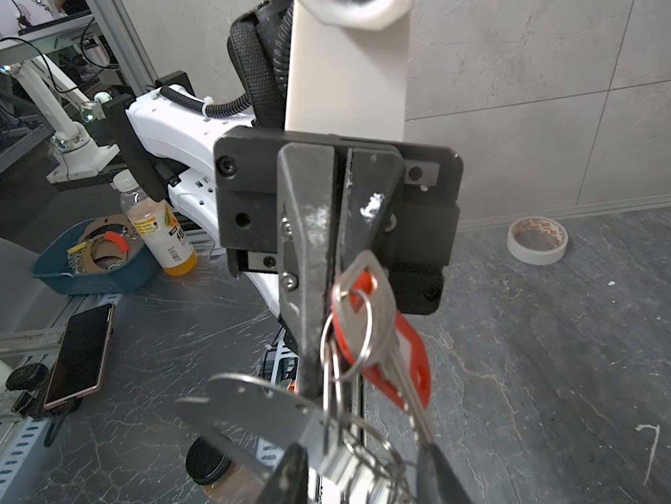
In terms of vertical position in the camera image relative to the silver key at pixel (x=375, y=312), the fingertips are further down.
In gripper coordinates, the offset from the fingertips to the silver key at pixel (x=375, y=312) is 0.5 centimetres to the right, 3.0 centimetres up and 1.8 centimetres forward.
